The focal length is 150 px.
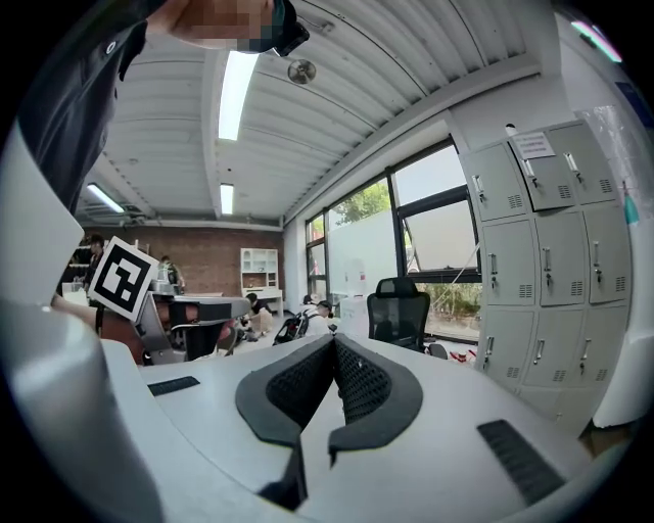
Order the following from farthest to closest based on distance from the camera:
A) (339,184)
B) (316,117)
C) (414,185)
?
1. (339,184)
2. (414,185)
3. (316,117)

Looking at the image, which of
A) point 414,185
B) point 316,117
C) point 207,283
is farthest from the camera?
point 207,283

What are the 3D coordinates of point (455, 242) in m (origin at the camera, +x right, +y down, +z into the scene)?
(1.291, -0.196, 1.361)

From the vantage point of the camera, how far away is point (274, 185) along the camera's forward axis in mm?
2662

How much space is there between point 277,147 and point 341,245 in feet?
6.13

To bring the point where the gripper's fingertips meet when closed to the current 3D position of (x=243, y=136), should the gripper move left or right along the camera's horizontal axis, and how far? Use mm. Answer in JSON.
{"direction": "left", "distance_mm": 1069}

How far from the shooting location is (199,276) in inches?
130.69

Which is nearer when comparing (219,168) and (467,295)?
(467,295)

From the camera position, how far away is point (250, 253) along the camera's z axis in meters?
3.89

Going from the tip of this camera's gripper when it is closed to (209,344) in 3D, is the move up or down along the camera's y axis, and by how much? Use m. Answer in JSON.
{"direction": "down", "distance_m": 0.055}

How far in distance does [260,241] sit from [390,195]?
3.70 meters

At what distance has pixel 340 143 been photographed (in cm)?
176.0

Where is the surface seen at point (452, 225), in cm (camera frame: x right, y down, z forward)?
(126.1, -37.9, 136.0)

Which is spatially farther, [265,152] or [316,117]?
[265,152]

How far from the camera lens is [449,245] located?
1.42 m

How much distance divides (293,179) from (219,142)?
4.444 ft

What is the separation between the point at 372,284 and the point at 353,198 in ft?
4.86

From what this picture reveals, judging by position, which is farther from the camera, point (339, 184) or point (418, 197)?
point (339, 184)

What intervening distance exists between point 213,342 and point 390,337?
1.20 meters

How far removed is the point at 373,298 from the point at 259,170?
2.51 metres

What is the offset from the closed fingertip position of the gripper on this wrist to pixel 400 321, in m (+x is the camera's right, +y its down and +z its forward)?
(0.533, 0.411, 0.986)

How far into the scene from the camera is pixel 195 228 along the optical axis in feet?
10.82

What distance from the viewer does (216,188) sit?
2153 millimetres

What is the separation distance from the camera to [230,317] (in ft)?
0.55

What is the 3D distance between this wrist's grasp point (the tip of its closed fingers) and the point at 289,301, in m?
4.45

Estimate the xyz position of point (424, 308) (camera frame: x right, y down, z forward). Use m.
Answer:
(0.695, 0.359, 1.032)

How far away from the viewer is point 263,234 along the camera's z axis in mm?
4258
